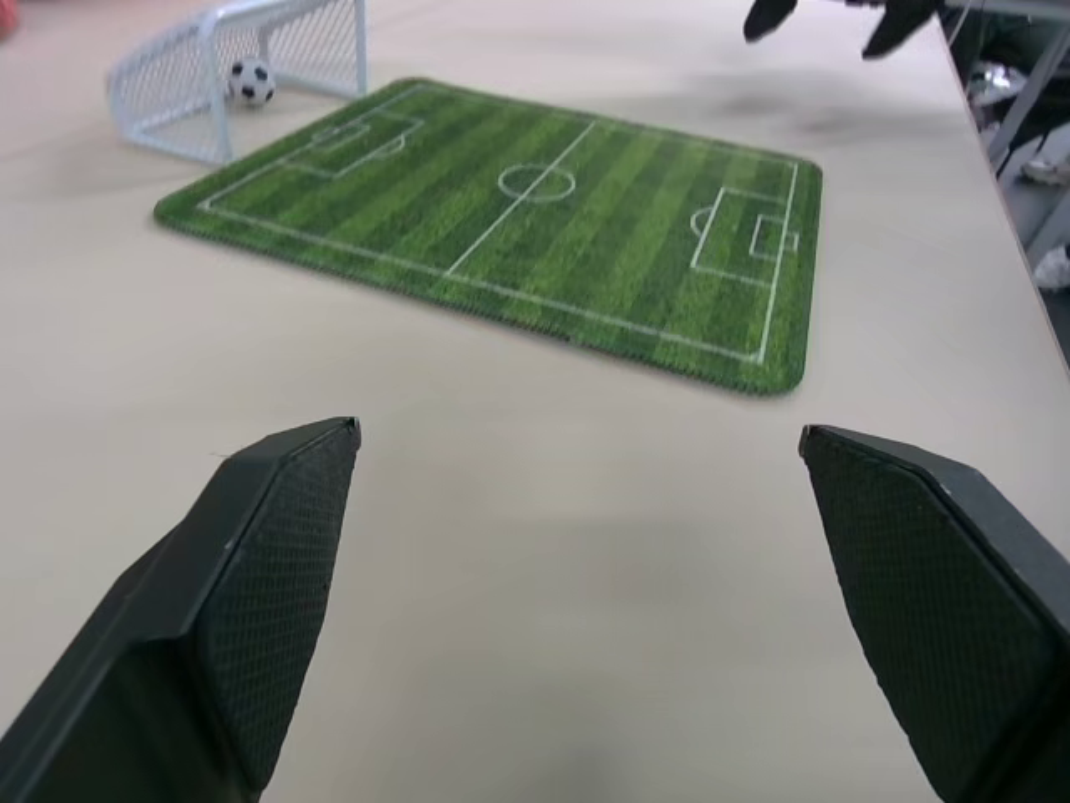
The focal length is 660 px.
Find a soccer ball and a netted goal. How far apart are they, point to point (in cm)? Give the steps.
Soccer ball: at (251, 82), depth ≈ 31.9 cm
Netted goal: at (161, 124), depth ≈ 29.6 cm
Gap in the image plane ≈ 4.3 cm
Depth gap = 31.9 − 29.6 = 2.3 cm
Total distance = √(gap in the image plane² + depth gap²) = √(4.3² + 2.3²) = 4.9 cm
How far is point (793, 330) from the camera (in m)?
0.210
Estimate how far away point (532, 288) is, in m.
0.217
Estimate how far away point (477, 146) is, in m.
0.305
